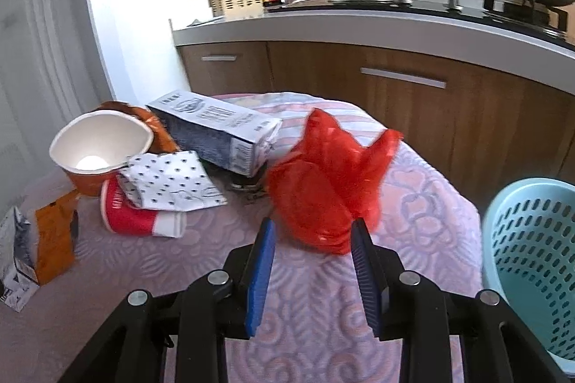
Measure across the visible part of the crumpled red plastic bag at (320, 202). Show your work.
Real size ≈ 8.2 cm
Endpoints: (307, 248), (342, 128)
Size in the image = √((342 − 307)² + (248 − 128)²) = 125 px
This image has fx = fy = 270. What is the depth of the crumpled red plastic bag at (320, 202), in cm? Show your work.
Depth = focal length × real size ÷ size in the image = 270 × 8.2 ÷ 125 = 17.7 cm
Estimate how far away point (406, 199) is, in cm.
22.4
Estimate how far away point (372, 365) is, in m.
0.119
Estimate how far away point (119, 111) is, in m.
0.192
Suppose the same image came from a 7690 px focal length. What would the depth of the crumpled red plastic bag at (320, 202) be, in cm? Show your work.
Depth = focal length × real size ÷ size in the image = 7690 × 8.2 ÷ 125 = 504.5 cm
